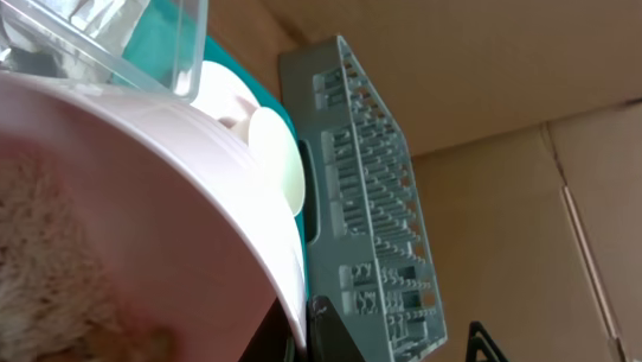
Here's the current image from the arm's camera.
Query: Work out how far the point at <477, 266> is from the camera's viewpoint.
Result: ~109 centimetres
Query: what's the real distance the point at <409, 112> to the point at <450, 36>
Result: ~25 centimetres
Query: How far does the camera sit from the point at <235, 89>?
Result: ~42 centimetres
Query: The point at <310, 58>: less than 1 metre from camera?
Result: Yes
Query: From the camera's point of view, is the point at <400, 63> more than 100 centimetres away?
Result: No
